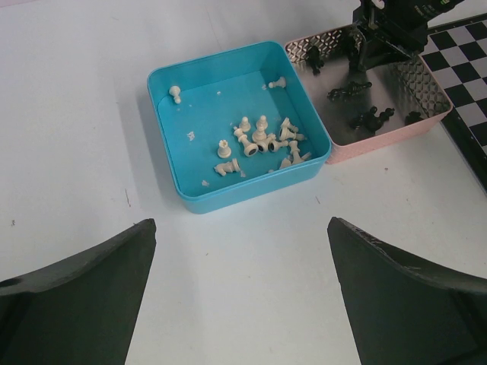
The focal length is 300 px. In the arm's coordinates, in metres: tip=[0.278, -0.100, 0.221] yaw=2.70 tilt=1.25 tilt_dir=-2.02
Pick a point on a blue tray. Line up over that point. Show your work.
Blue tray: pixel (224, 90)
Where the gripper would land: (244, 266)
Offset right in the picture ≈ -0.029 m
Offset up in the picture ≈ 0.243 m
Picture right, in the arm's axes = (cos(yaw), sin(yaw)) = (cos(2.70), sin(2.70)) = (-0.904, 0.427)
Picture up, in the arm's axes = (-sin(yaw), cos(yaw)) = (-0.427, -0.904)
Move = offset right × picture right + offset up × picture up = -0.029 × (-0.904, 0.427) + 0.243 × (-0.427, -0.904) = (-0.078, -0.232) m
Target = tip + move = (0.278, -0.100) + (-0.078, -0.232) = (0.200, -0.332) m
Length of the move = √((-0.078)² + (-0.232)²) = 0.245 m
Lined up before the move (within 0.02 m)? 0.245 ≥ 0.02, so no
